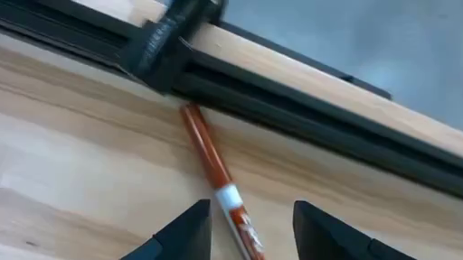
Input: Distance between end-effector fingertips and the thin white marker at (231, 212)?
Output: 0.035 m.
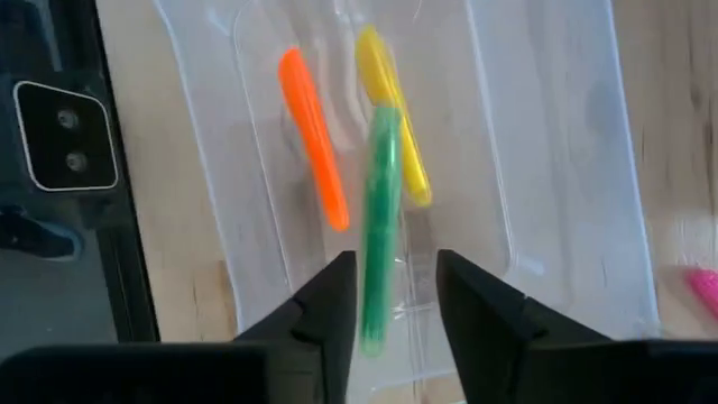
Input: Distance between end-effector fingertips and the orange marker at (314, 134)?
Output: 0.088 m.
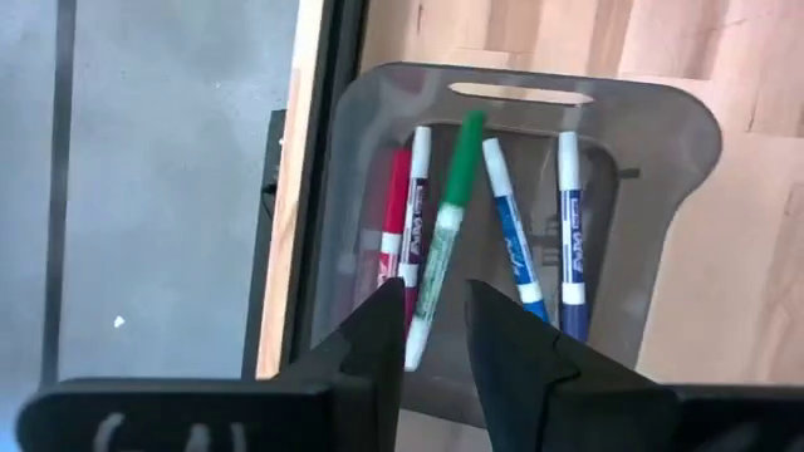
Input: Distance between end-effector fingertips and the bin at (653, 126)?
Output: 0.163 m.
